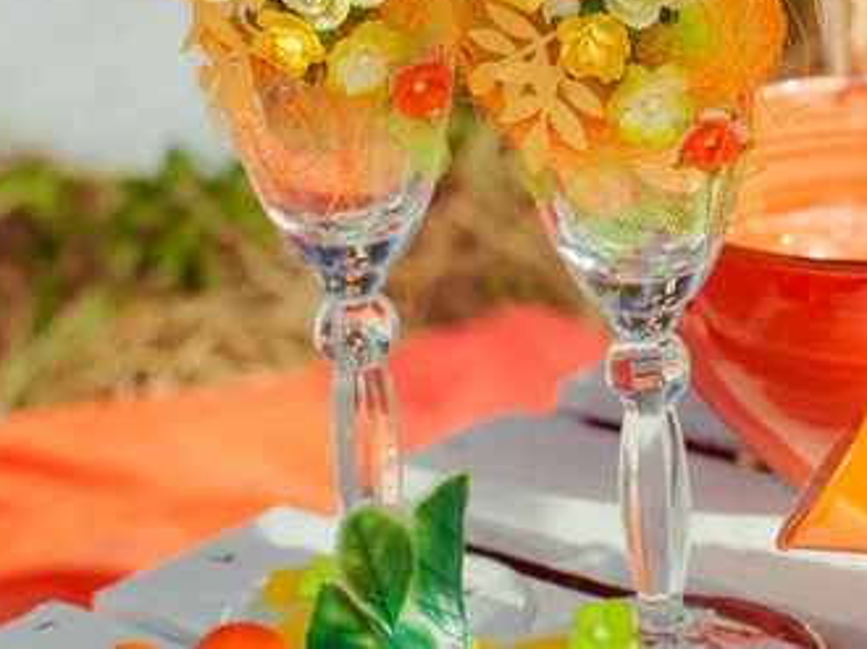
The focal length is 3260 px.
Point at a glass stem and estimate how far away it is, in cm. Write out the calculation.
Position in the image: (361, 390)
Opposite edges: (353, 274), (374, 500)
Span in the image = sqrt((374 - 353)**2 + (500 - 274)**2) = 227 px
Physical span ~ 5.6 cm
Distance = focal length * physical span / span in the image = 3260 * 5.6 / 227 = 80.4 cm
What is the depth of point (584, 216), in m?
0.725
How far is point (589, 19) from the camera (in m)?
0.694
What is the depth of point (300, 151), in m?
0.757
